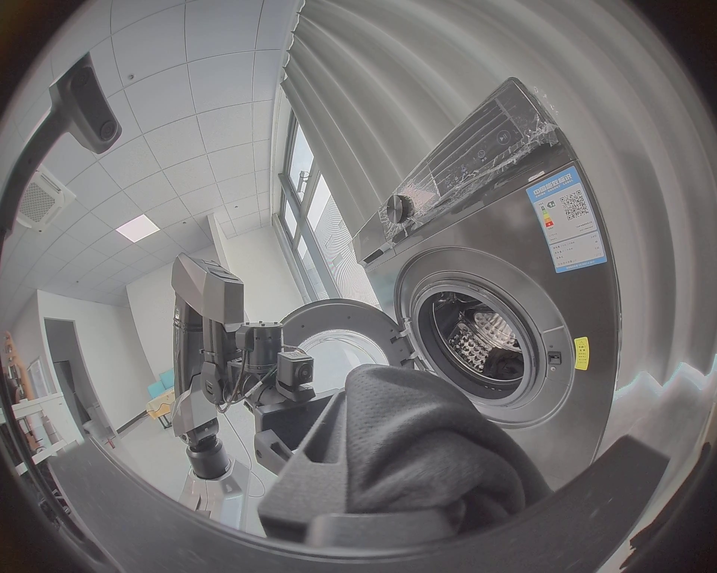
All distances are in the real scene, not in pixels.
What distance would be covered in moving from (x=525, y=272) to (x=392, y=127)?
0.888m

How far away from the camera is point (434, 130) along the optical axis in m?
0.606

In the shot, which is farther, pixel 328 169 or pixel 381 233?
pixel 328 169

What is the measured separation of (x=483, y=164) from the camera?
19.6 cm

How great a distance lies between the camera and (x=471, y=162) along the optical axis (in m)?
0.210

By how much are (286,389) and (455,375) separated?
0.479 m

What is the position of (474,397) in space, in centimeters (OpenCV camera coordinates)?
(28.9, 27.5, 39.6)

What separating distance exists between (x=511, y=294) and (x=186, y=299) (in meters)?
0.493

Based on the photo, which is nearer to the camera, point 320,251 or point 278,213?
point 320,251

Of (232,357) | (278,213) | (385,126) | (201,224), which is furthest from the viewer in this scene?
(278,213)

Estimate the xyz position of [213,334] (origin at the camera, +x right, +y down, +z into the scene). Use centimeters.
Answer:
(-20.1, 6.7, 22.5)

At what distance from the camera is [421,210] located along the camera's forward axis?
0.325m

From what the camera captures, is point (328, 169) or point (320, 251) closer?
point (328, 169)

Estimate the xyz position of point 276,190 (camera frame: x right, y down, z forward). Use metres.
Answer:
(-1.477, -1.735, 3.131)

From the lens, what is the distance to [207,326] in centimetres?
22.7

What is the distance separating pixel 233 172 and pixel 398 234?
306.1 centimetres

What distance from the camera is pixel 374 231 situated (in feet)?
1.608

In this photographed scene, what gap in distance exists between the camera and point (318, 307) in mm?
531

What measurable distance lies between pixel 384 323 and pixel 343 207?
104.1cm

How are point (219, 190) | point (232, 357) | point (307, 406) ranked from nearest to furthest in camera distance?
1. point (307, 406)
2. point (232, 357)
3. point (219, 190)

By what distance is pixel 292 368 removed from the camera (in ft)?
0.585

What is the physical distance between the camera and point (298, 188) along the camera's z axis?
245.0 centimetres

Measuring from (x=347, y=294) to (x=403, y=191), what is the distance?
236.5cm
